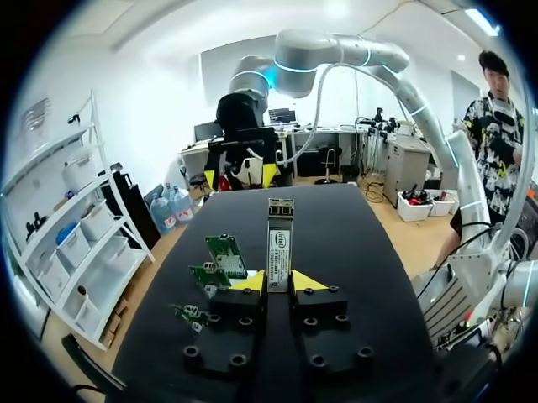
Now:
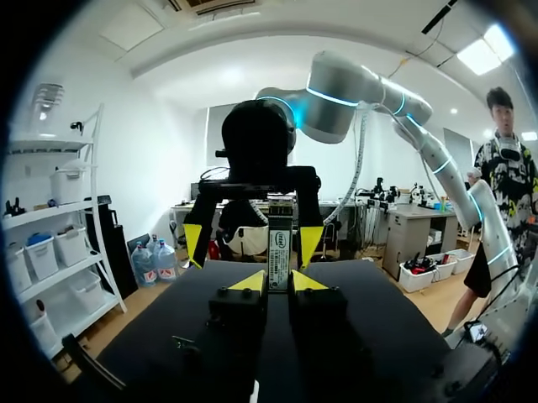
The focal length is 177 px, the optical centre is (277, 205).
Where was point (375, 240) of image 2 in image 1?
[377, 167]
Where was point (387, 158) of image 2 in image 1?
[388, 89]
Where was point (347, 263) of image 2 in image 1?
[333, 185]
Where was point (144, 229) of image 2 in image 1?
[157, 180]
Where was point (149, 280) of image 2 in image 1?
[169, 225]
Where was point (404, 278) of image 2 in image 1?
[401, 207]
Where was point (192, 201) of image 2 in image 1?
[197, 143]
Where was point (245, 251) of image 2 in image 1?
[253, 181]
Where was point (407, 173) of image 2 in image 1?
hidden
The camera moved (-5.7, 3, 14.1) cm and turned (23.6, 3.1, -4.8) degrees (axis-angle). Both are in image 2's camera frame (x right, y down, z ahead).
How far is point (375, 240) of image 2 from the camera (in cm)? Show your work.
Same point in image 1: (377, 167)
Lens distortion: too large to triangulate
Estimated depth ≈ 253.2 cm
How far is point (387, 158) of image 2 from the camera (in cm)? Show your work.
Same point in image 1: (388, 89)
Lens distortion: too large to triangulate
Estimated depth ≈ 264.7 cm
